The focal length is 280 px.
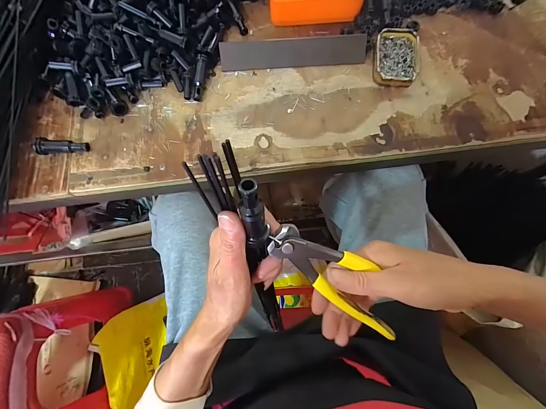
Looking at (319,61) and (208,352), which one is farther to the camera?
(319,61)

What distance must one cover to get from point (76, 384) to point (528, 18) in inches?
57.70

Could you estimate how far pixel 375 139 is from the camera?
400 millimetres

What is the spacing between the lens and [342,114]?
1.358 ft

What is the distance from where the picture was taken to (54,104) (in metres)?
0.427

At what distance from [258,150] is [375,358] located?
13.13 inches

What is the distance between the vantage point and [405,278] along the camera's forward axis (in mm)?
228

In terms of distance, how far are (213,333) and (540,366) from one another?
85.3 cm

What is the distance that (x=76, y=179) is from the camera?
1.298 feet

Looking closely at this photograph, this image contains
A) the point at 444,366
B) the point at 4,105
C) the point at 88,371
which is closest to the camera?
the point at 4,105

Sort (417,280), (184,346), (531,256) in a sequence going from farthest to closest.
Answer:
(531,256) → (184,346) → (417,280)

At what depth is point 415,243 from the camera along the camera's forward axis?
0.425m

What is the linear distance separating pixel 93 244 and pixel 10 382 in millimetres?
437

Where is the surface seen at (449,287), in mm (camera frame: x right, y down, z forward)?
(136, 64, 219)

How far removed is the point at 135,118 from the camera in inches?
16.54

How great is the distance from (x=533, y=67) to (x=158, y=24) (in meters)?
0.548

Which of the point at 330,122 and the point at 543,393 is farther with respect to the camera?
the point at 543,393

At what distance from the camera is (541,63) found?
1.345 ft

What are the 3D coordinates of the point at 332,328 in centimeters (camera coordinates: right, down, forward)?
(5.7, 11.9, 27.2)

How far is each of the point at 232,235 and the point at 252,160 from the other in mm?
201

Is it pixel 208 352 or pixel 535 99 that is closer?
pixel 208 352

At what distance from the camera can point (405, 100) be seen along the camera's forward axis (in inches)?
16.29

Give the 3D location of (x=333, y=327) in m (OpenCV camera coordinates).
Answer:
(0.058, 0.118, 0.272)
